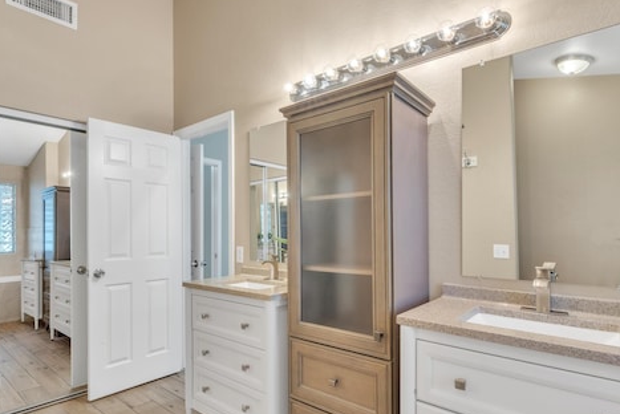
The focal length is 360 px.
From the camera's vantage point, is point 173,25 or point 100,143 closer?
point 100,143

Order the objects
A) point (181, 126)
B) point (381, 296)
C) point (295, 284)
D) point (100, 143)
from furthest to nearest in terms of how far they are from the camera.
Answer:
point (181, 126) > point (100, 143) > point (295, 284) > point (381, 296)

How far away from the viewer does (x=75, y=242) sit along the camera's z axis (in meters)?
2.73

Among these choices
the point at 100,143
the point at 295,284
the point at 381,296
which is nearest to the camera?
the point at 381,296

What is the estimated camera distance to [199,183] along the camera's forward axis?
343 centimetres

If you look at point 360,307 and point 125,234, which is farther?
point 125,234

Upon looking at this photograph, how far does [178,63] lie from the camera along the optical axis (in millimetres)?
3390

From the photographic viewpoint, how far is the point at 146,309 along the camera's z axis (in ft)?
9.41

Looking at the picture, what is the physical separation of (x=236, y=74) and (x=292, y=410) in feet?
7.80

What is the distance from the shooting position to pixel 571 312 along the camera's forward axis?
1.44 meters

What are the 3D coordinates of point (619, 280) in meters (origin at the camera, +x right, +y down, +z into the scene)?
(1.18, 0.29, 1.39)

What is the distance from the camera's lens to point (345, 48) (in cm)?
224

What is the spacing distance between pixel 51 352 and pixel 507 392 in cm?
310

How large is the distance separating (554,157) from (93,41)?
126 inches

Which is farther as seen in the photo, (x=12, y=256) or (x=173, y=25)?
(x=173, y=25)

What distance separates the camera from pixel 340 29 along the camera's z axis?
2268 mm

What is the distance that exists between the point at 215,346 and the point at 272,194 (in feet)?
3.45

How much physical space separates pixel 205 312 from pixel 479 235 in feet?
5.02

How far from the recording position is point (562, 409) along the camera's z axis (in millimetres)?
1029

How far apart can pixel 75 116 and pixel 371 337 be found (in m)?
2.69

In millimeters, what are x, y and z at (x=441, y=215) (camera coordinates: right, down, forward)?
(642, 49, 1792)

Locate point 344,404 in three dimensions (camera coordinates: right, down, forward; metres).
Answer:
(0.15, 0.87, 1.52)

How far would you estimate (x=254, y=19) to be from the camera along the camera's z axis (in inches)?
109
